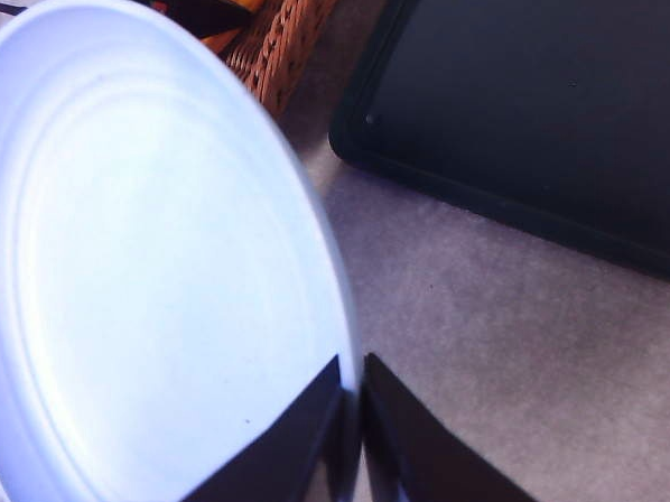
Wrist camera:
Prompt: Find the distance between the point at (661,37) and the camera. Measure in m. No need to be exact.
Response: 0.25 m

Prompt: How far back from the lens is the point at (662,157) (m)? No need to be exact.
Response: 0.24 m

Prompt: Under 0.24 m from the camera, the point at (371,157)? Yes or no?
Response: no

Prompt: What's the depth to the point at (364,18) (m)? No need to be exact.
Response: 0.35 m

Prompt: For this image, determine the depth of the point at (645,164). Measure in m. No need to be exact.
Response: 0.24 m

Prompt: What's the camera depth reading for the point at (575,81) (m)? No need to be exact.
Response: 0.27 m

